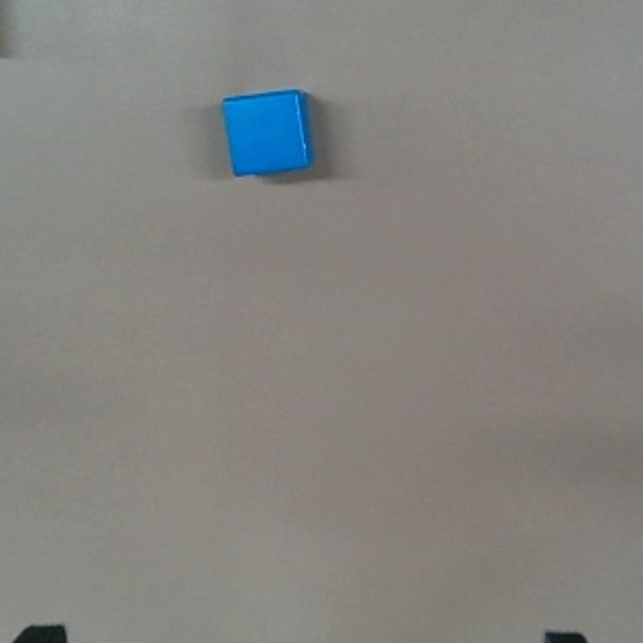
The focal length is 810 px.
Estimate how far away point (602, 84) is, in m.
0.55
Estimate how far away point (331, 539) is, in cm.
66.3
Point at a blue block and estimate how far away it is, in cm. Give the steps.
Pixel: (267, 123)
Opposite edges: (229, 138), (308, 127)
Size in pixels = √((308 - 229)² + (138 - 127)²) = 80 px
Actual size ≈ 5.1 cm
Distance = focal length × actual size / size in pixels = 810 × 5.1 / 80 = 51.6 cm
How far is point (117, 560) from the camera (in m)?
0.67
